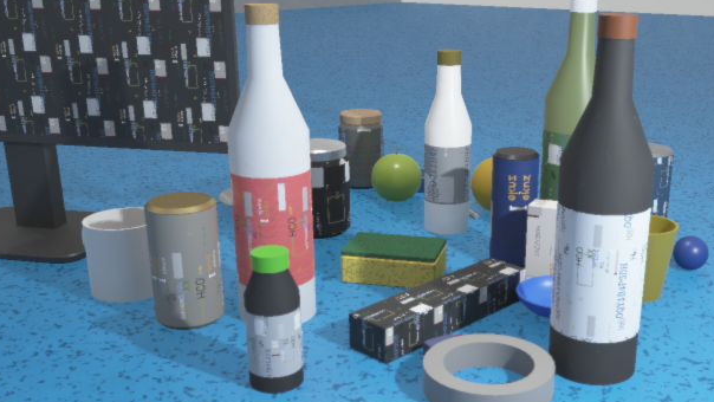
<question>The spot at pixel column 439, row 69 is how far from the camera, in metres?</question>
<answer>That's 1.036m.</answer>
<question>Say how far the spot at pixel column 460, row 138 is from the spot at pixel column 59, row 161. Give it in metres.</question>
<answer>0.789m</answer>
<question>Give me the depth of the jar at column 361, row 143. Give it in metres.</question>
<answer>1.261m, roughly.</answer>
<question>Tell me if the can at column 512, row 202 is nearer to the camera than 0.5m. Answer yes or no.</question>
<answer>no</answer>
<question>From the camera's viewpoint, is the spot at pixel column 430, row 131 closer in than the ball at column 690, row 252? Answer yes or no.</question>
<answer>no</answer>
